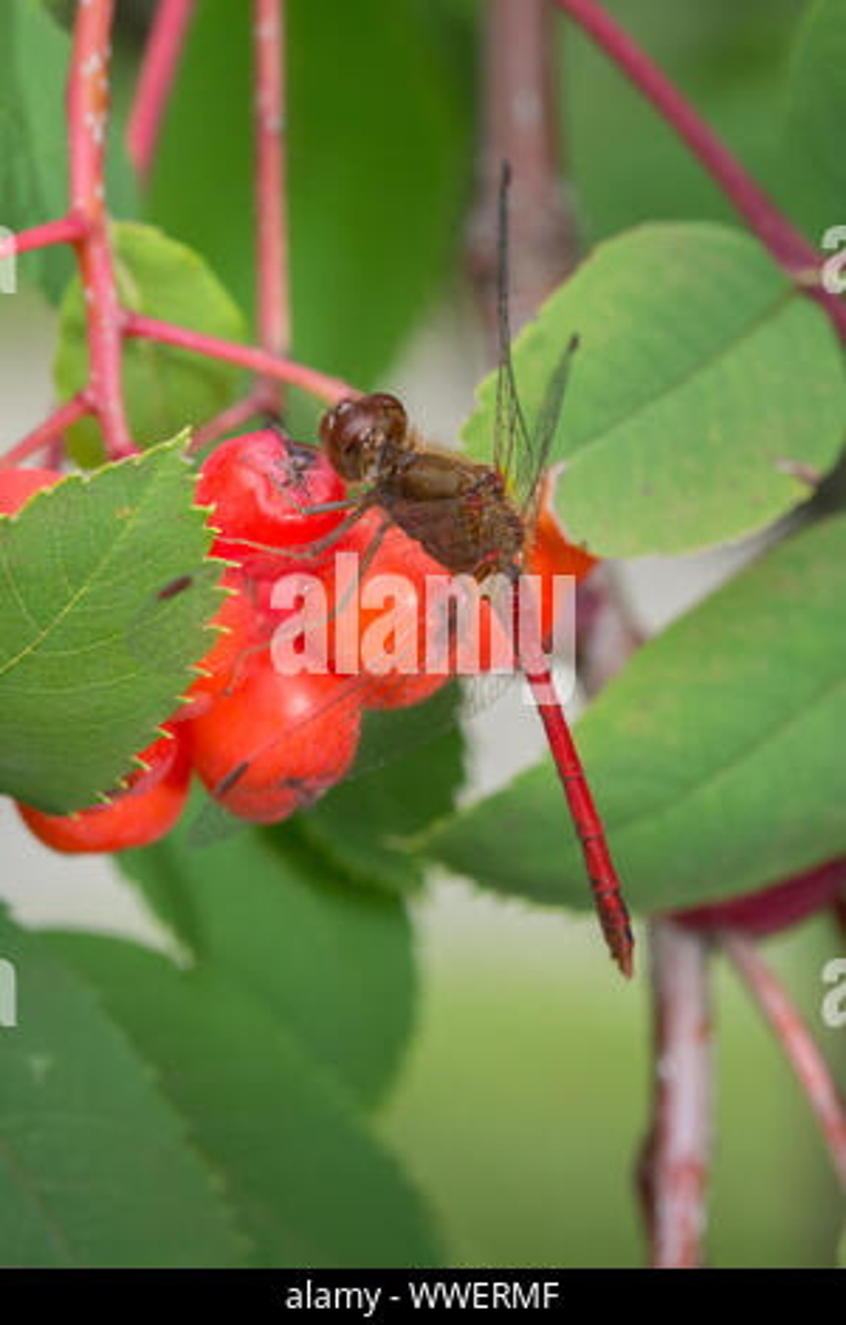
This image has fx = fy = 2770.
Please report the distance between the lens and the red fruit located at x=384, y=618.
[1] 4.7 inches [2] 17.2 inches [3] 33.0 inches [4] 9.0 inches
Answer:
[1] 4.7 inches
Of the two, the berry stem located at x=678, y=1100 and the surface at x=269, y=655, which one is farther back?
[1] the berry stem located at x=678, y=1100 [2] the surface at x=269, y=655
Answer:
[1] the berry stem located at x=678, y=1100
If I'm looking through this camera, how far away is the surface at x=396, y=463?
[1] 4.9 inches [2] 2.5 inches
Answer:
[1] 4.9 inches
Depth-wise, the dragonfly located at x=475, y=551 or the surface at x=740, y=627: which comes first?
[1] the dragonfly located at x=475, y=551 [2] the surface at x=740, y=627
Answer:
[1] the dragonfly located at x=475, y=551
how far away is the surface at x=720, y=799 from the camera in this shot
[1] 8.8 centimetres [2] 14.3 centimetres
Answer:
[2] 14.3 centimetres
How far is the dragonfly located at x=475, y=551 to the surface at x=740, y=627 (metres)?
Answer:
0.026 metres
